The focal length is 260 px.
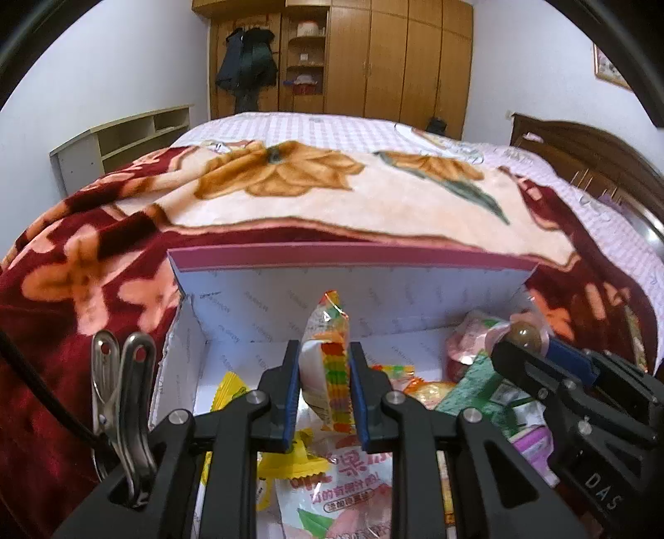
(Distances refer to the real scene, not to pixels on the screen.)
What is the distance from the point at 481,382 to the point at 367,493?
0.297 feet

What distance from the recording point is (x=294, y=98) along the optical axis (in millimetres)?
2259

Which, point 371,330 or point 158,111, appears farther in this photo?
point 158,111

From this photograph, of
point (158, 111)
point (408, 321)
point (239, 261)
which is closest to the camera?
point (239, 261)

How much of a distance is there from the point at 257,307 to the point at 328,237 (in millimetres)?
160

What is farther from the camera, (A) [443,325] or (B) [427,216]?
(B) [427,216]

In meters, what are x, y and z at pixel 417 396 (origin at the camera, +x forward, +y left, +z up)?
(0.142, -0.061, -0.071)

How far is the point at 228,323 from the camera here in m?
0.171

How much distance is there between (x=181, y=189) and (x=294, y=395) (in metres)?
0.372

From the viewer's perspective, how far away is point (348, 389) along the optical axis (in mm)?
98

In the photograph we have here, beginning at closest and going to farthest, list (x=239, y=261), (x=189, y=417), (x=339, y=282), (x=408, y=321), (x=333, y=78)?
1. (x=189, y=417)
2. (x=239, y=261)
3. (x=339, y=282)
4. (x=408, y=321)
5. (x=333, y=78)

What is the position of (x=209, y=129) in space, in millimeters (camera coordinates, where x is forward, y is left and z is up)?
(710, 393, 542)

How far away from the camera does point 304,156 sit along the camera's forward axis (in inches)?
20.89

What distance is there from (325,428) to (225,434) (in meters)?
0.080

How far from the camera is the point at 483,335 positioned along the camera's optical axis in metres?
0.169

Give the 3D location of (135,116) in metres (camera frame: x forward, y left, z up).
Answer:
(0.856, 0.999, 0.900)

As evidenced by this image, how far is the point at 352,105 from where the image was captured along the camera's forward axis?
6.976 ft

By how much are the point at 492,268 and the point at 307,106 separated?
2890mm

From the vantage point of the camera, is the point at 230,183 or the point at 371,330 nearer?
the point at 371,330

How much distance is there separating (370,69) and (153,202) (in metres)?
2.673

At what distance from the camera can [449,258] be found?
151 mm

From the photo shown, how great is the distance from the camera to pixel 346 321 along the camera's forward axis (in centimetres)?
12.0

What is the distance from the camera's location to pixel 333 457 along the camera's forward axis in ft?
0.360
